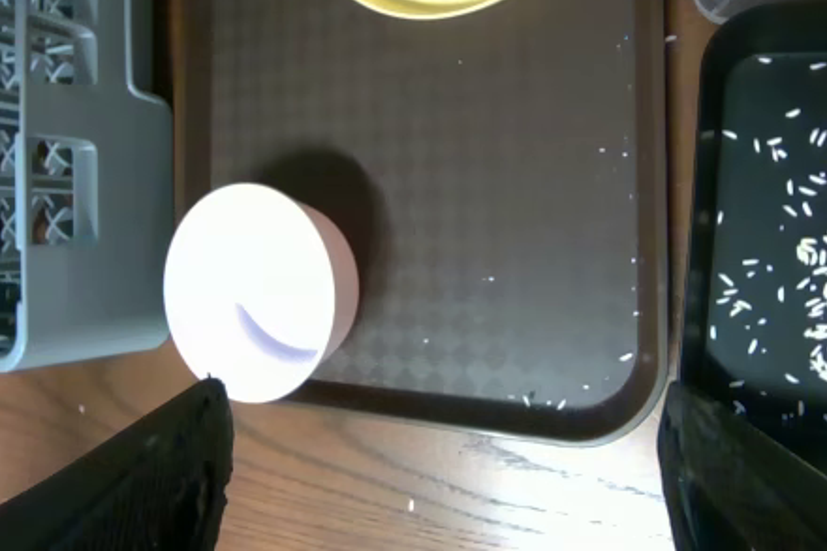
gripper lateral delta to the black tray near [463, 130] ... 0.012 metres to the right
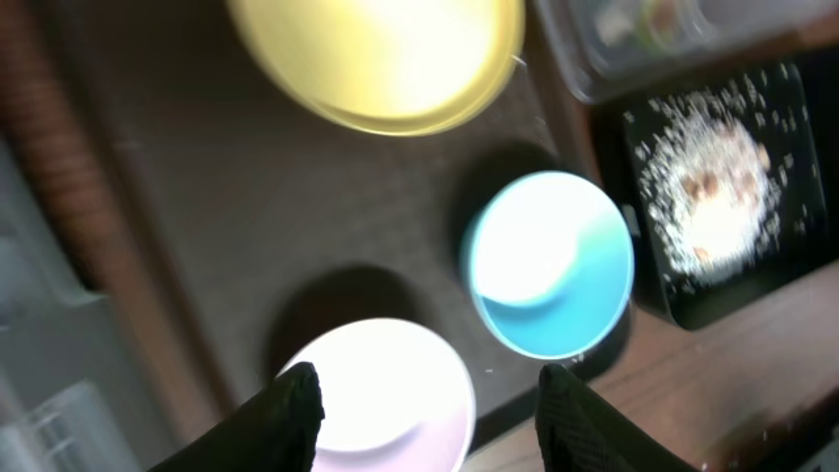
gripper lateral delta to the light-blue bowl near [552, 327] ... 0.093 metres to the right
